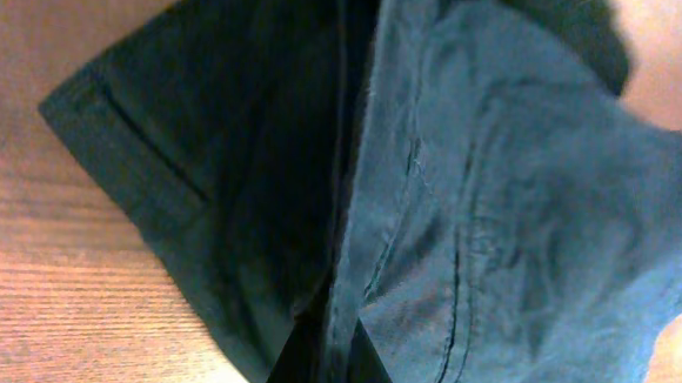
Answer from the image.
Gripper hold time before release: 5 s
<question>Measured from the camera, is the pinched fabric seen at (449, 188) farther than the spot at pixel (33, 270)? (yes/no)</question>
<answer>yes</answer>
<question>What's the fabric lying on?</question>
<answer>A wooden surface</answer>
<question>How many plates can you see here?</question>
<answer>There are no plates in view.</answer>
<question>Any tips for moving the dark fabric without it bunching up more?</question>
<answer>Grip it by an edge or corner, lift slowly and let the folds hang out before laying it down.</answer>
<question>Estimate the real-world distance between the spot at pixel (193, 132) and the pinched fabric seen at (449, 188). (Unit: cm)</question>
<answer>The distance is about 13.6 cm.</answer>
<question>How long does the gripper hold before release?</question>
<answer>5 s</answer>
